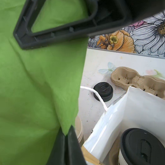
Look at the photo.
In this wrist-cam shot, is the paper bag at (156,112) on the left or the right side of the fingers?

Right.

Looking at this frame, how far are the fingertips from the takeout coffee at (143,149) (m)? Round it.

0.23 m.

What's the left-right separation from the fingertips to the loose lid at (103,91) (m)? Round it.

Right 0.17 m.

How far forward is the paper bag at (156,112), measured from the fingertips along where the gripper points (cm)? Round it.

8 cm.

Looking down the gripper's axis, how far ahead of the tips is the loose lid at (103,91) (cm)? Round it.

33 cm.

